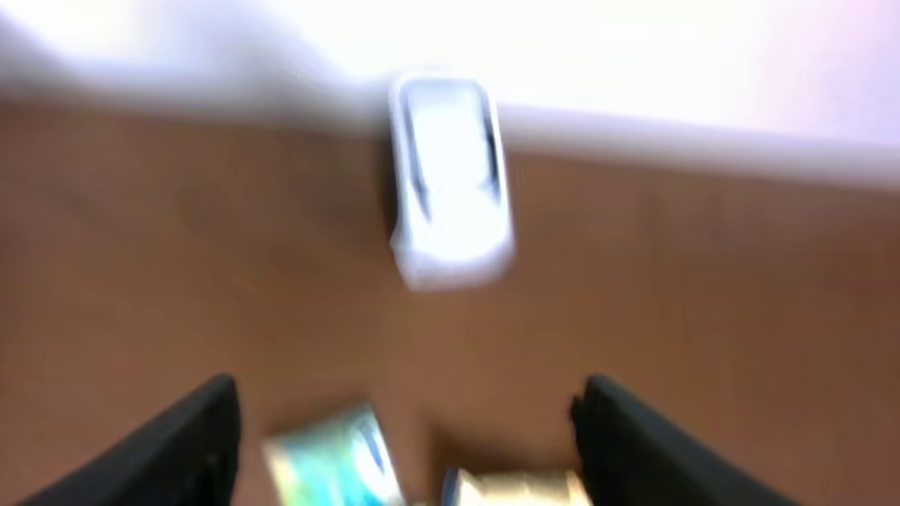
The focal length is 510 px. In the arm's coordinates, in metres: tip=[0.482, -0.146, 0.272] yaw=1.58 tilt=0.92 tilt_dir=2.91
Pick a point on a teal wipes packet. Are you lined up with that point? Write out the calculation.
Teal wipes packet: pixel (329, 459)
Going straight down, the gripper lands at: (272, 439)
Error right in the image ≈ 0.034 m
Error up in the image ≈ -0.011 m
Image right, in the arm's axes = (cos(yaw), sin(yaw)) = (cos(1.58), sin(1.58)) = (-0.009, 1.000)
Image up, in the arm's axes = (-sin(yaw), cos(yaw)) = (-1.000, -0.009)
Move = error right * image right + error up * image up = 0.034 * (-0.009, 1.000) + (-0.011) * (-1.000, -0.009) = (0.011, 0.034) m
Goal = tip + move = (0.482, -0.146) + (0.011, 0.034) = (0.493, -0.112) m
Length of the move = sqrt(0.011^2 + 0.034^2) = 0.036 m
Lined up (within 0.02 m)? 0.036 >= 0.02, so no
